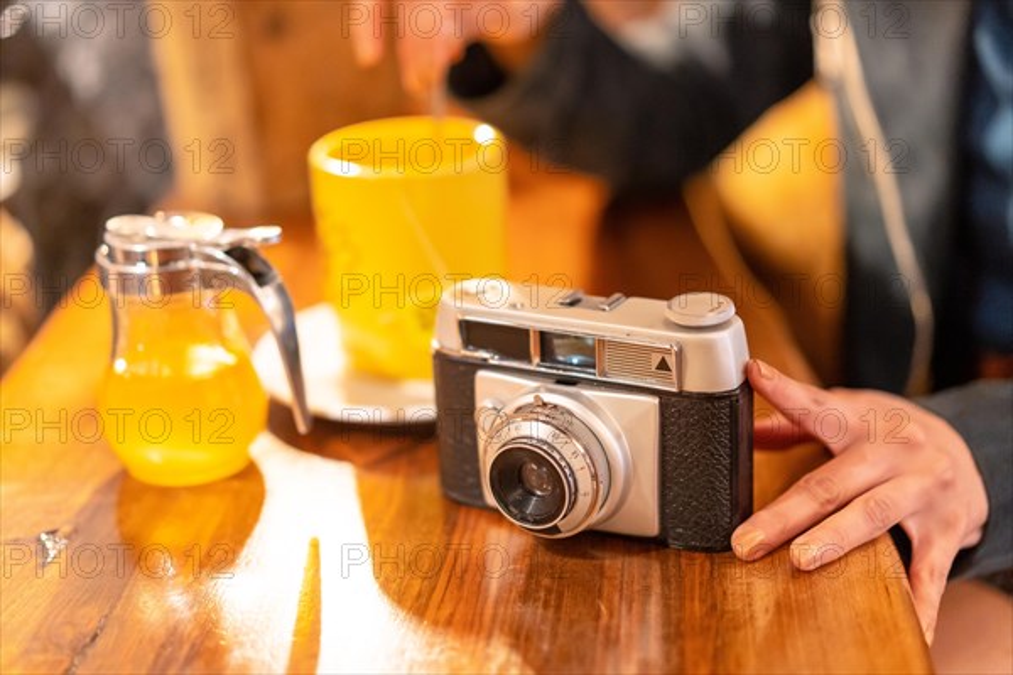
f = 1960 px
Before I do anything, I need to know how wide the camera lens barrel is. In m, please. -> 0.050
Before I do anything, I need to know how wide the vintage camera is. In m, please. -> 0.121
Before I do anything, I need to know how wide the yellow mug is. In m, please. -> 0.087
How far back from the lens is the yellow mug? In m, please. -> 0.850
dist the yellow mug at (x=404, y=228) to the camera lens barrel at (x=546, y=469)? In m, please. -> 0.172
